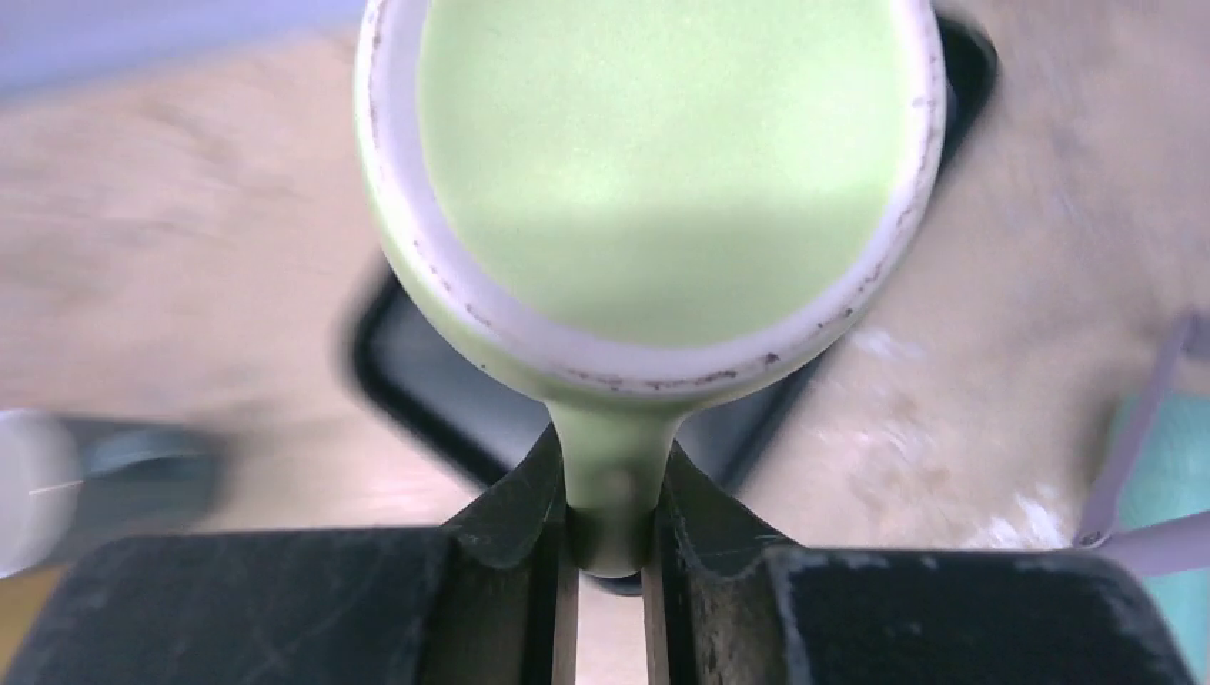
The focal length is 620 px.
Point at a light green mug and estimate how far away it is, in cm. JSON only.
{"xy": [648, 160], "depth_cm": 7.5}
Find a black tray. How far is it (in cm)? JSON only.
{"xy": [481, 424], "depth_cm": 36.0}
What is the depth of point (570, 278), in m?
0.073
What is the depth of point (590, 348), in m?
0.073
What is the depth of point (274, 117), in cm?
42.1
